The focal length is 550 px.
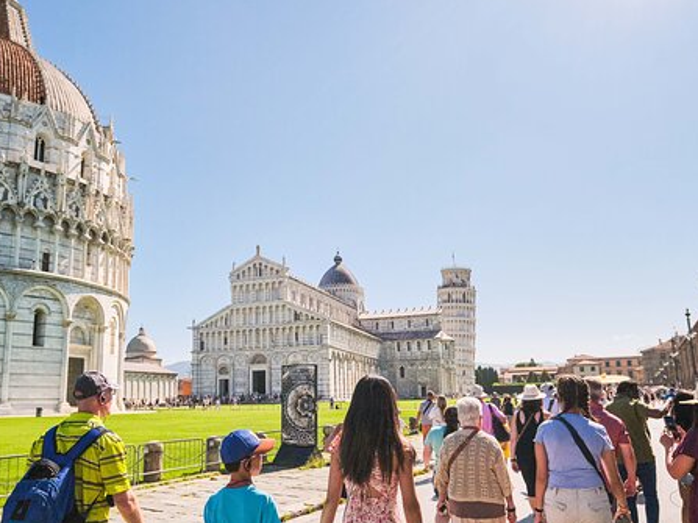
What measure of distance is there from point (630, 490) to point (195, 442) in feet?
44.8

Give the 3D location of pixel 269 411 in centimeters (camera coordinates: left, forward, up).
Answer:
(614, 4108, -1149)

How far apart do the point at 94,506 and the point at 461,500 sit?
3.17m

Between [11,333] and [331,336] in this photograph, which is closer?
[11,333]

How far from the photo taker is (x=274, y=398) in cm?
6716

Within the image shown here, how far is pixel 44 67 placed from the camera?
123 ft

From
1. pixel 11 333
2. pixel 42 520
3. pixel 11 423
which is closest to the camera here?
pixel 42 520

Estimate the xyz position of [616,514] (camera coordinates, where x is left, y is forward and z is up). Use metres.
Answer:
(-2.14, 4.52, -2.05)

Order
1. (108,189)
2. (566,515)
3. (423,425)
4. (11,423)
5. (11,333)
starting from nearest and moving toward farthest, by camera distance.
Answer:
(566,515), (423,425), (11,423), (11,333), (108,189)

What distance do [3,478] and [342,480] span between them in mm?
10585

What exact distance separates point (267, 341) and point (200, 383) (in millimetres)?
12022

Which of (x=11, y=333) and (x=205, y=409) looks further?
(x=205, y=409)

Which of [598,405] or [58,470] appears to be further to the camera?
[598,405]

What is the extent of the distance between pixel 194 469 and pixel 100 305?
2521cm

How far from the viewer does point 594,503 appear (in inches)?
166

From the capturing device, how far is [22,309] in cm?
3060

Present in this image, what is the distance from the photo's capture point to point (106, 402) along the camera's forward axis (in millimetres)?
3826

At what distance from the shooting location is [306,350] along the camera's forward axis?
72.7 m

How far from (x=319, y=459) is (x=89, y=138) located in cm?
3099

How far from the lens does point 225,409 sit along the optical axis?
48714 millimetres

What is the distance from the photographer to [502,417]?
9546 millimetres

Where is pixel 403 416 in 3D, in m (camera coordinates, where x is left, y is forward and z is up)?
(-3.31, 34.07, -9.65)

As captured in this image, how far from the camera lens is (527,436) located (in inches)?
252
